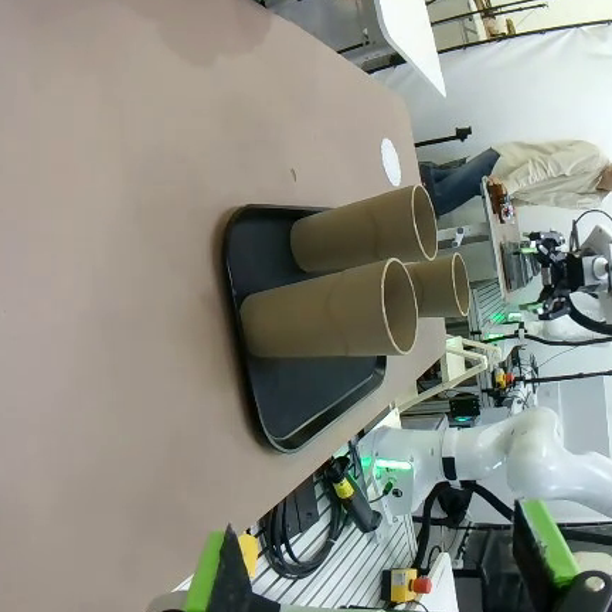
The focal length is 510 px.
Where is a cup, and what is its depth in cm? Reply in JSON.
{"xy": [388, 225], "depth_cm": 51.7}
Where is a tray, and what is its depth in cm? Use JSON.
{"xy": [298, 395], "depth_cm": 57.1}
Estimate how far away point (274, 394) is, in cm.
51.9
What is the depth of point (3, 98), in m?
0.237
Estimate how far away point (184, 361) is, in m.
0.401
